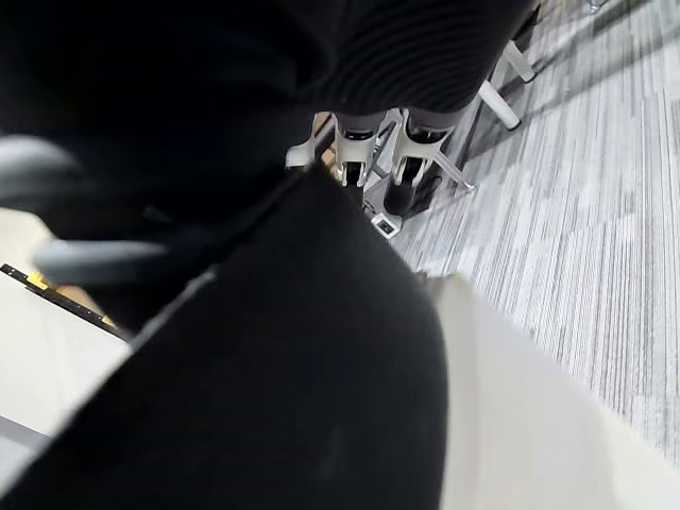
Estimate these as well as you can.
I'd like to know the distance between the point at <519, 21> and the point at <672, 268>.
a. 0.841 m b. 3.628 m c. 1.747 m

a.

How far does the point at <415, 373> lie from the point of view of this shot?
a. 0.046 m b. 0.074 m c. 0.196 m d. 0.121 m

b.

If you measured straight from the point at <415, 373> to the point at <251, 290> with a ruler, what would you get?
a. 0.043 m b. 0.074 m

a.

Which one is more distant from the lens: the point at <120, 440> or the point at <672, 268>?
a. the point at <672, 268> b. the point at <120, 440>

a.

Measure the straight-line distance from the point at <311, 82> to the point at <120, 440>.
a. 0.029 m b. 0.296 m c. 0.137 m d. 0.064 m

d.

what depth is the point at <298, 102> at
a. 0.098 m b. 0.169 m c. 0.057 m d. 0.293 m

c.

